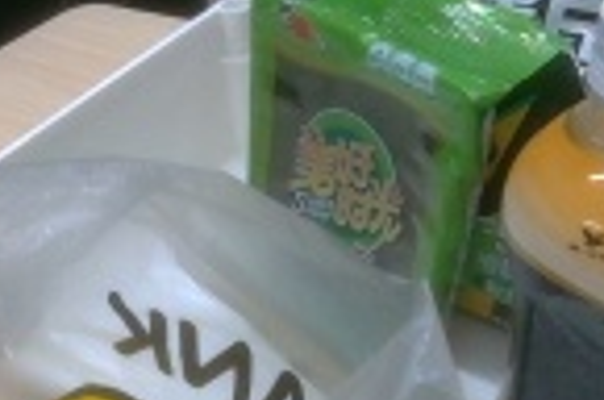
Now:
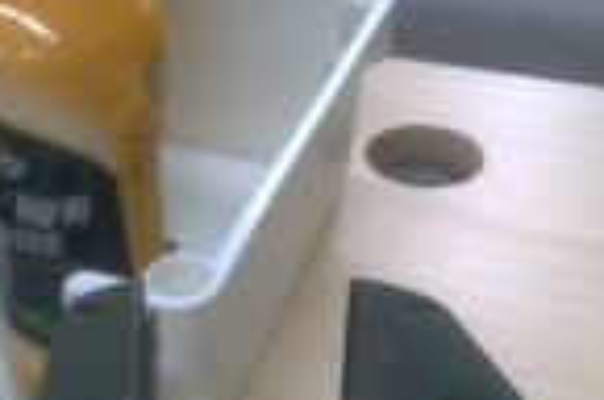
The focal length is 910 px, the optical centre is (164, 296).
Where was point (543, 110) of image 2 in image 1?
out of view
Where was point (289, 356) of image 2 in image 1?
out of view
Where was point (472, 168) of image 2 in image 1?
out of view
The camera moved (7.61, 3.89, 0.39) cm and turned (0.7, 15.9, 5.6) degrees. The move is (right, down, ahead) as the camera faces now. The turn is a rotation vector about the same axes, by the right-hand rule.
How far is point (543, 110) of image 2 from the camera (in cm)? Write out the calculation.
Same point in image 1: out of view, so can't triangulate
Depth by eye ~ 41.7 cm
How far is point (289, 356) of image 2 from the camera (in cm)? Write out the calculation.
Same point in image 1: out of view, so can't triangulate
Depth by eye ~ 30.8 cm
